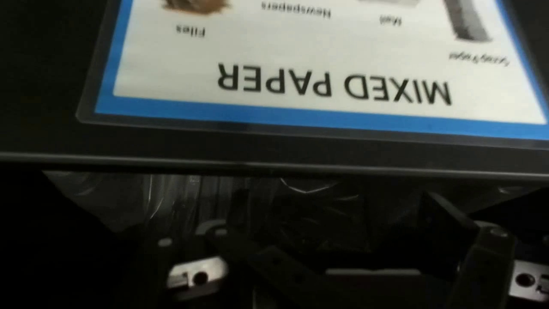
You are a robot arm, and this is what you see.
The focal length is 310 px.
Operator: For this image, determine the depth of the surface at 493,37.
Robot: About 9.2 in
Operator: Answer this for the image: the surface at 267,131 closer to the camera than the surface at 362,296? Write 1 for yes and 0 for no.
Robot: 0
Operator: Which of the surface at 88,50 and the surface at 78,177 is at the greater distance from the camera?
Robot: The surface at 78,177
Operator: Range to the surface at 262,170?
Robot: About 6.6 in
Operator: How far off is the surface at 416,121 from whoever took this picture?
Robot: About 7.5 in
